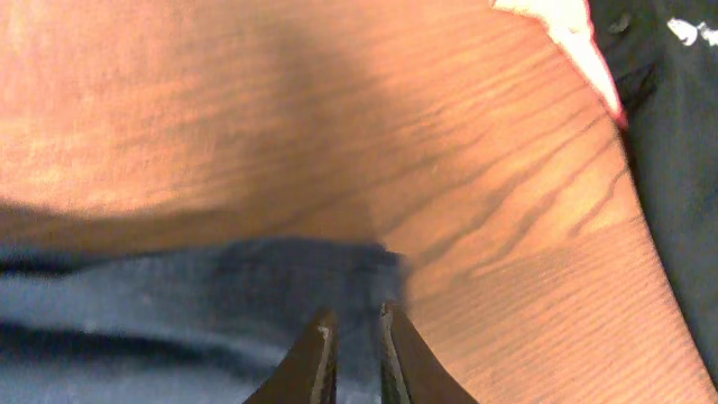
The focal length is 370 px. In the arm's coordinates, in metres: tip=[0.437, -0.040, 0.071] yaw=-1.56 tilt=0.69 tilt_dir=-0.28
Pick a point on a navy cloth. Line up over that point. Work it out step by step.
Navy cloth: pixel (168, 327)
Going straight down, the gripper lands at: (317, 313)
Offset right in the picture ≈ -0.064 m
Offset up in the picture ≈ -0.005 m
Picture right, in the arm's axes = (cos(yaw), sin(yaw)) = (cos(-1.56), sin(-1.56)) = (0.011, -1.000)
Picture up, in the arm's axes = (-sin(yaw), cos(yaw)) = (1.000, 0.011)
Move = offset right * picture right + offset up * picture up = -0.064 * (0.011, -1.000) + (-0.005) * (1.000, 0.011) = (-0.006, 0.064) m
New position = tip + move = (0.437, -0.040) + (-0.006, 0.064) = (0.431, 0.024) m
Distance to move = sqrt((-0.006)^2 + 0.064^2) = 0.064 m
Lined up before moving (within 0.02 m)? 0.064 >= 0.02, so no
